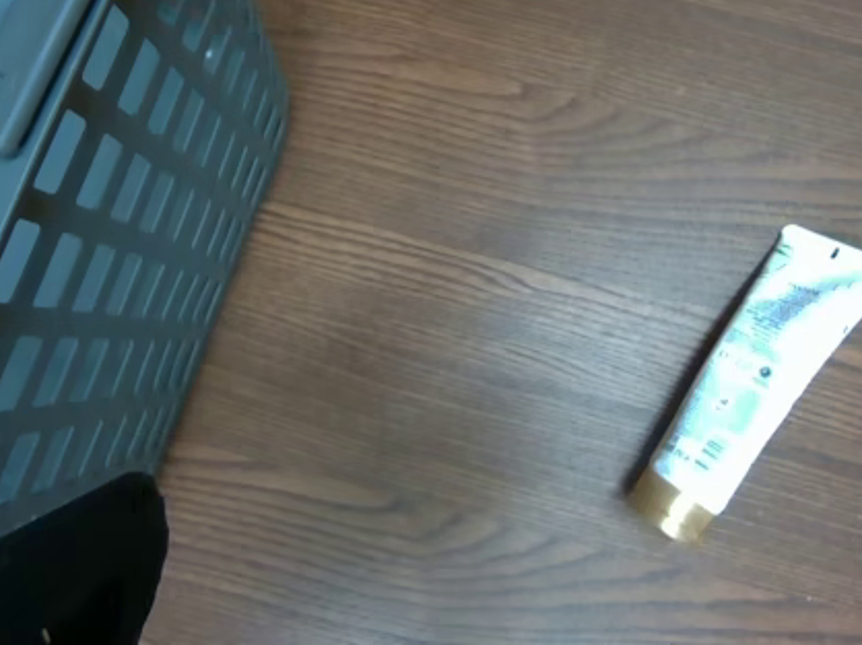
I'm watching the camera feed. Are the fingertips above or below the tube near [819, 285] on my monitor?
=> Below
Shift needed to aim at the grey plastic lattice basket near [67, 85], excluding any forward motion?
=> Left by 4.9 inches, up by 1.5 inches
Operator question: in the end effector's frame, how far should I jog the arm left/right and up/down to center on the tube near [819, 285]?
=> Right by 7.6 inches, down by 4.5 inches
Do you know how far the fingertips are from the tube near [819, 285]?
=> ~14.7 inches
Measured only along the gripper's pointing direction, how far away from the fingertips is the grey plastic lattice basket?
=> ~4.8 inches
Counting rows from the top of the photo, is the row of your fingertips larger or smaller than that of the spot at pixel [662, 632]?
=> Smaller
